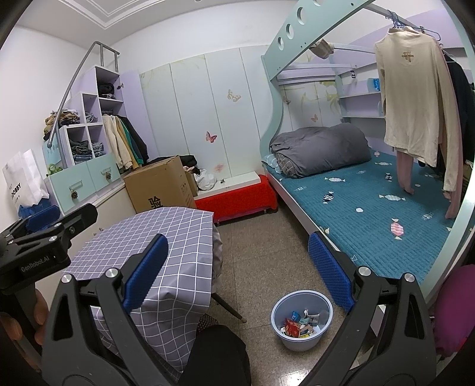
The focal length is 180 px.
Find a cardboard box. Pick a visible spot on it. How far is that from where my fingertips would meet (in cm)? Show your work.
Where the fingertips would meet: at (240, 233), depth ≈ 12.9 cm
Cardboard box: at (190, 176), depth ≈ 176.4 cm
Forward = object depth − fingertip depth = 176.4 − 12.9 = 163.5 cm
Right of the fingertips ≈ -47.9 cm
Down from the fingertips ≈ -10.4 cm
Straight-line distance = √(forward² + right² + down²) = √(163.5² + (-47.9)² + (-10.4)²) = 170.7 cm
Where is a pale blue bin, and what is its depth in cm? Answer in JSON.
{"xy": [315, 302], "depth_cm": 62.7}
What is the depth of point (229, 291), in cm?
105.1
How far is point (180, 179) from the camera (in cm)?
148.3
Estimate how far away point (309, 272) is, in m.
1.032
